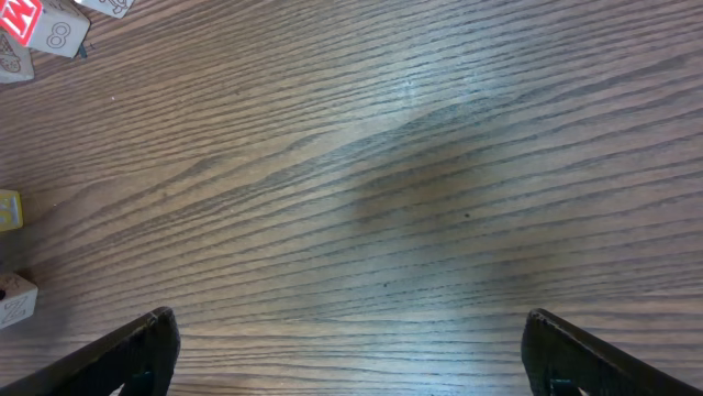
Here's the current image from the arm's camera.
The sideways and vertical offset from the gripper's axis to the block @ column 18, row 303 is 26.3 cm left and 12.2 cm down.
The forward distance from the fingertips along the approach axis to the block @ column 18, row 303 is 14.7 cm.
